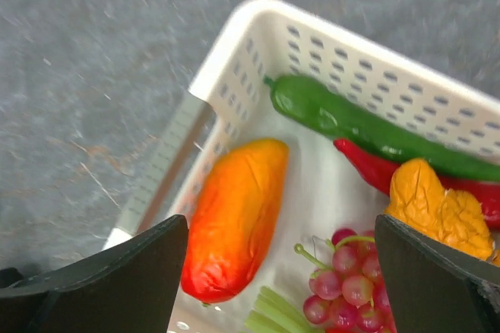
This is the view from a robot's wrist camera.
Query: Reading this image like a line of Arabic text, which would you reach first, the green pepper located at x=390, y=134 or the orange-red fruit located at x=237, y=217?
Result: The green pepper.
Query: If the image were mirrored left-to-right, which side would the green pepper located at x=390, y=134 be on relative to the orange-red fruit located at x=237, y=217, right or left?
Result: Left.
